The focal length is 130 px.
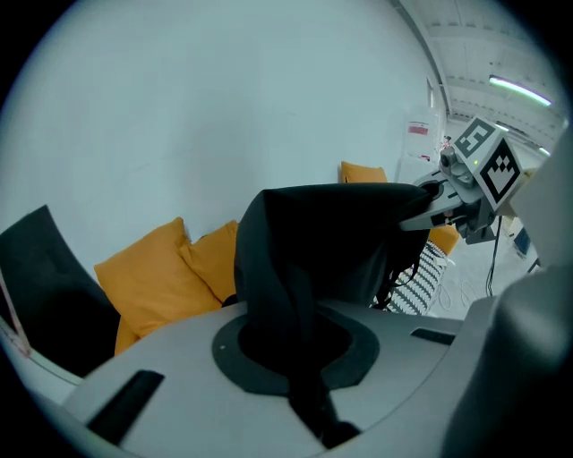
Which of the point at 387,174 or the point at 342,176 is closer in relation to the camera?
the point at 342,176

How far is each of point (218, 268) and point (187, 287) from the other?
109mm

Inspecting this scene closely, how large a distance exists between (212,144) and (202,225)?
280mm

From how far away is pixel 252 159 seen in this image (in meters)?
0.434

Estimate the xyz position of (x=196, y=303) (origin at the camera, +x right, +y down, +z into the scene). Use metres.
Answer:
(-0.274, 0.226, 0.332)

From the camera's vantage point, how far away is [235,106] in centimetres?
32.3

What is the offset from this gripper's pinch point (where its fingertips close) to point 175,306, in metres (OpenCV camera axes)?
(-0.333, 0.171, 0.182)

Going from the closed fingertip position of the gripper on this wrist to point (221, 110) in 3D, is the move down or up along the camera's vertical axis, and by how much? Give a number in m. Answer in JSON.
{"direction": "up", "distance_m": 0.417}

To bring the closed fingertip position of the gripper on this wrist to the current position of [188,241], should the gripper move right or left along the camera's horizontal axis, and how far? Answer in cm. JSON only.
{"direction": "left", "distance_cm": 30.9}

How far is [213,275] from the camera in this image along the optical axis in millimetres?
356

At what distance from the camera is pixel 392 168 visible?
0.984 meters

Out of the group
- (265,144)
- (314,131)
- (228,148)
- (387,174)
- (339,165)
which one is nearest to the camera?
(228,148)

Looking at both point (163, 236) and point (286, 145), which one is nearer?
point (163, 236)

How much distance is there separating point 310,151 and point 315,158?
0.143 feet

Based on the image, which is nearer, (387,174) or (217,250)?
(217,250)

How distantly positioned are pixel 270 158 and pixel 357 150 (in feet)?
1.766

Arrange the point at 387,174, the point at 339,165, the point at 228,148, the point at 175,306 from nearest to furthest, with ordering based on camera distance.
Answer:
the point at 175,306 < the point at 228,148 < the point at 339,165 < the point at 387,174

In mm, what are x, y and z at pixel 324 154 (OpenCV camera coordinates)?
(171, -346, 569)

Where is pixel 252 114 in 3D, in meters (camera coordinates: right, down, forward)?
(-0.115, -0.377, 0.362)

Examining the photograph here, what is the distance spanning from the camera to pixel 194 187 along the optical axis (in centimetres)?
37.8

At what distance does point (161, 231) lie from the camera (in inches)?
12.22

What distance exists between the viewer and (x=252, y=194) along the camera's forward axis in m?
0.493

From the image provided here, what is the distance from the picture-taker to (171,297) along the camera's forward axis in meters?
0.290

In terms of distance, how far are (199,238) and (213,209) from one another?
4.94 inches

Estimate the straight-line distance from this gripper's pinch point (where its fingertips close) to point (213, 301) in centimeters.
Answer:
39.8

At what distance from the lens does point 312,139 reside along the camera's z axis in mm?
510

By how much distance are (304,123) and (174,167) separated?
1.626 feet
